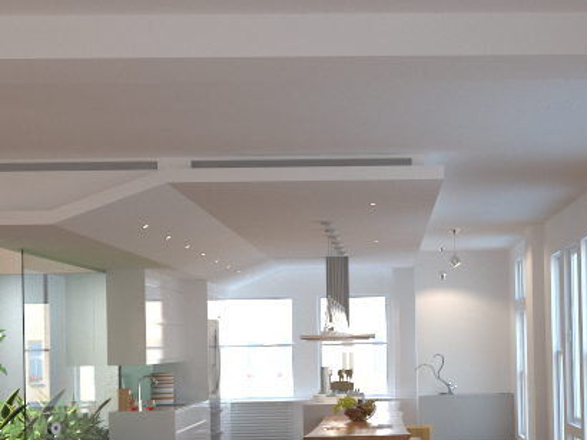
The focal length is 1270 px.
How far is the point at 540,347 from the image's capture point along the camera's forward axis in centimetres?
1356

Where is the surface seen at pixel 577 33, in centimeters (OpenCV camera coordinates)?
(117, -77, 519)

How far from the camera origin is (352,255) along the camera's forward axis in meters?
15.5

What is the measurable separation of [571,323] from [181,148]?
522cm

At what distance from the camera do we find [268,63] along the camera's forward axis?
541cm

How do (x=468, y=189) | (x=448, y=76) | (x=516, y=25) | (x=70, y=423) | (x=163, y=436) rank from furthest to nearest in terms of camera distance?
(x=163, y=436) → (x=70, y=423) → (x=468, y=189) → (x=448, y=76) → (x=516, y=25)

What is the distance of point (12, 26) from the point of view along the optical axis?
211 inches

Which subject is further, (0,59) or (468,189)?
(468,189)

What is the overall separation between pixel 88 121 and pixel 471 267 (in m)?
11.0

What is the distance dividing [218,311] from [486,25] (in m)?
11.8

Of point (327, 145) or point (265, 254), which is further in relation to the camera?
point (265, 254)

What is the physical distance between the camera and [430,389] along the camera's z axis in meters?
17.5

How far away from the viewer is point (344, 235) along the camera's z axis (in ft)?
41.4

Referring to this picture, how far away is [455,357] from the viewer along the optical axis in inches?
688

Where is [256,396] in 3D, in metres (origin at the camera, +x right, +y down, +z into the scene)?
(-0.52, 2.52, 18.27)

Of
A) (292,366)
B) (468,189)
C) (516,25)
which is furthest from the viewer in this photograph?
(292,366)

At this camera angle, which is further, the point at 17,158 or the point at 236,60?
the point at 17,158

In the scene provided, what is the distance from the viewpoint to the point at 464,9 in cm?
518

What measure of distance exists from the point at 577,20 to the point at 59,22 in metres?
2.10

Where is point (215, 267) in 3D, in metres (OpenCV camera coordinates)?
(-0.87, 0.54, 14.54)

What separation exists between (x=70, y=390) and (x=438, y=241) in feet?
18.6

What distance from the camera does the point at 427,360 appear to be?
17.5 meters

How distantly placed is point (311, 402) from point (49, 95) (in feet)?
25.8
